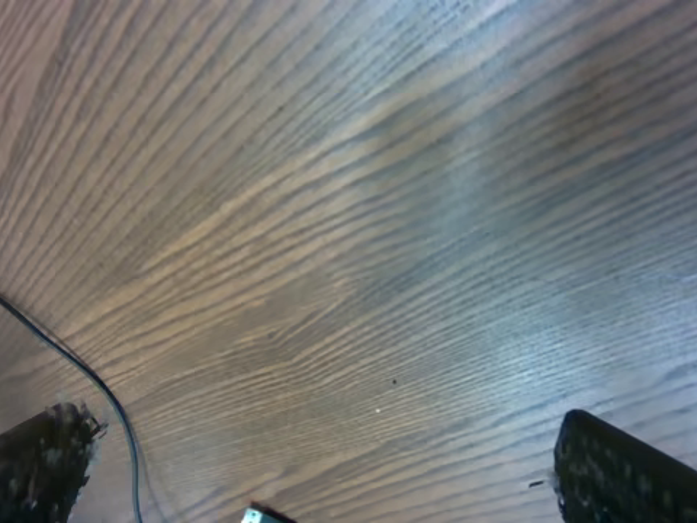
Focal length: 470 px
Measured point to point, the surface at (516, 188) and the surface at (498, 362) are 0.086 m apart.
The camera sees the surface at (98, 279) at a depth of 0.295 m.
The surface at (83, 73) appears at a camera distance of 0.232 m.
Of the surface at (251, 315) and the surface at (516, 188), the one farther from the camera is the surface at (251, 315).
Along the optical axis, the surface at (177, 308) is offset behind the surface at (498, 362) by 0.055 m.
